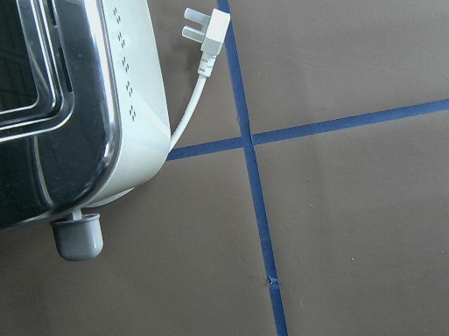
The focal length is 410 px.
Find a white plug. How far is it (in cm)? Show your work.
Pixel: (211, 35)
Edges: (182, 34), (221, 46)
Span in pixels = sqrt((221 - 182)^2 + (46 - 34)^2) = 41 px
True span ≈ 3.5 cm
Distance = focal length * true span / span in pixels = 410 * 3.5 / 41 = 35.0 cm
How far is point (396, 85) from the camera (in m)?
0.37
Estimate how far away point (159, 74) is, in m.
0.34
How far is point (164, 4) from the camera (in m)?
0.36
